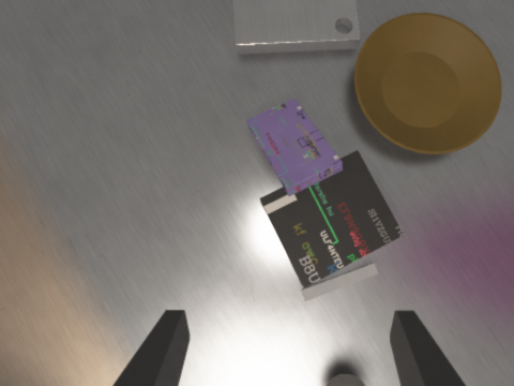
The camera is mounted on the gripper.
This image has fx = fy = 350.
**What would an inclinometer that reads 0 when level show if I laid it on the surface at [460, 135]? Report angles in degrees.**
33

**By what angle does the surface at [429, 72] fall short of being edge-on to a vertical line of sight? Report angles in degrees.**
90

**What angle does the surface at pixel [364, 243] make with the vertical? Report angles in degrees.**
90

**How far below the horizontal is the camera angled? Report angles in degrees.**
81

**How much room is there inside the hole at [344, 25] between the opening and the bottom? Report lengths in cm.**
1

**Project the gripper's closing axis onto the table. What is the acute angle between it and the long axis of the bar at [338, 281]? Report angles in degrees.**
20

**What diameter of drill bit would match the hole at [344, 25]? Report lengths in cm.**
2

